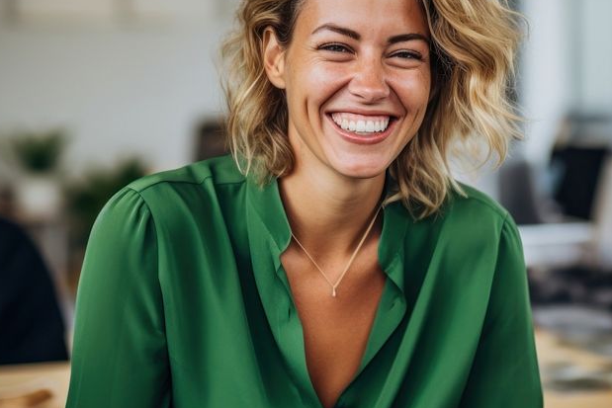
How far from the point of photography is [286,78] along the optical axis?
1717mm

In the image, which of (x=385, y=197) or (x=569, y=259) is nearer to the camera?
(x=385, y=197)

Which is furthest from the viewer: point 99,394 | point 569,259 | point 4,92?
point 4,92

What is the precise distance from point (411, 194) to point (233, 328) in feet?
1.20

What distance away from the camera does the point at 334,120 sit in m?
1.65

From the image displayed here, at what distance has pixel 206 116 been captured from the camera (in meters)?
7.33

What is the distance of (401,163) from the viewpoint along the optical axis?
1833 mm

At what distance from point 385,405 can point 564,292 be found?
4.41 ft

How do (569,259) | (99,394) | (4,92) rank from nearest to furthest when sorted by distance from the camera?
(99,394) → (569,259) → (4,92)

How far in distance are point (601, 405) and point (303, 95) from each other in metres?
0.89

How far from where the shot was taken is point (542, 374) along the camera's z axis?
91.2 inches

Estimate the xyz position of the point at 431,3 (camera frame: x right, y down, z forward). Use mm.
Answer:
(180, -289, 1654)

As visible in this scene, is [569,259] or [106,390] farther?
[569,259]

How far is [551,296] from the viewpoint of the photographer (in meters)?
2.89

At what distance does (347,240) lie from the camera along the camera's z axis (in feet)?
5.91

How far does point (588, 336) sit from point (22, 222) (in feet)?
14.5

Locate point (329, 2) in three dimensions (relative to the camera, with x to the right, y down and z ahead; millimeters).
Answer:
(33, -284, 1627)

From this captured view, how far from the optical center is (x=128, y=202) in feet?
5.25

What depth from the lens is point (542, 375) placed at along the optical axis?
231 centimetres

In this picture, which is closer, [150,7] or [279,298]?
[279,298]

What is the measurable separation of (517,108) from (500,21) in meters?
0.36

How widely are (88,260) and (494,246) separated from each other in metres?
0.60

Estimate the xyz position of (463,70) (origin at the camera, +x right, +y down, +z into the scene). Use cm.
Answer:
(24, -20, 173)
